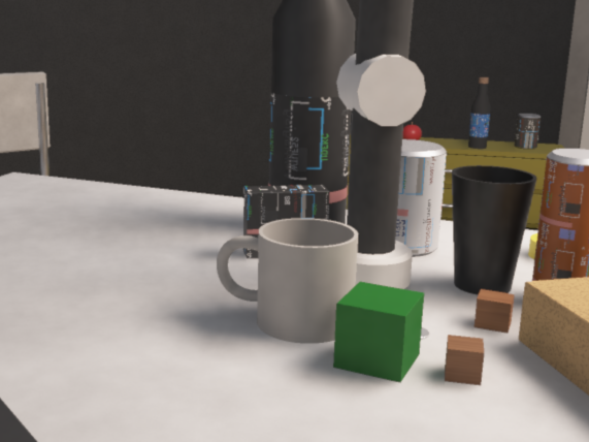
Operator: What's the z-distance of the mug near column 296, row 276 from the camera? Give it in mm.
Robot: 603 millimetres or so.
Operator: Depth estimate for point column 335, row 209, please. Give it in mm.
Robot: I'd say 873 millimetres.
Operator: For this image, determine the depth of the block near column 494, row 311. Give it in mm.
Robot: Its depth is about 649 millimetres.
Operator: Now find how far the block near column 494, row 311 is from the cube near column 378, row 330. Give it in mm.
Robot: Straight line: 137 millimetres.
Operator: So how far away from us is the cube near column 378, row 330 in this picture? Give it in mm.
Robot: Looks like 558 millimetres.
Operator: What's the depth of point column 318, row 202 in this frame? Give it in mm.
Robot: Maybe 801 millimetres.
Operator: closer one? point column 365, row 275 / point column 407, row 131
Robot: Pretty sure it's point column 365, row 275.
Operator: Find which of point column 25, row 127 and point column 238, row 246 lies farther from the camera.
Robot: Point column 25, row 127 is further.
